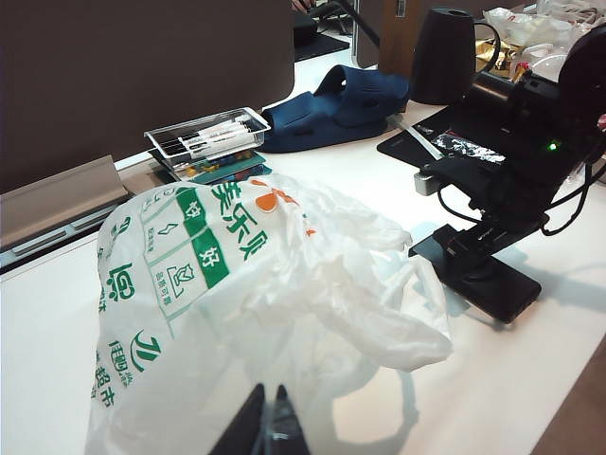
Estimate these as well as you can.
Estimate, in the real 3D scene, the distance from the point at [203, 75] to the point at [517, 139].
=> 0.56 meters
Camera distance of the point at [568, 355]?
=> 0.43 meters
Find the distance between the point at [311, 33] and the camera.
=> 1.27 meters
